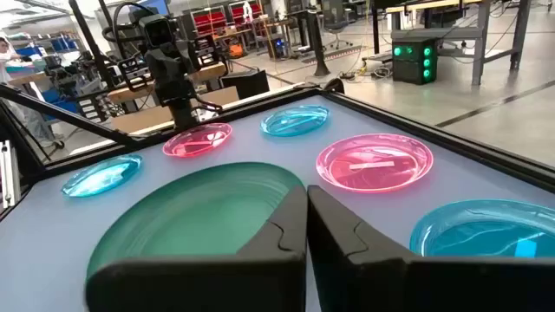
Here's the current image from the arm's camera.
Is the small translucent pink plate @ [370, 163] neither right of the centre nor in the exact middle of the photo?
no

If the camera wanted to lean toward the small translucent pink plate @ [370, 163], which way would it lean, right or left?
right

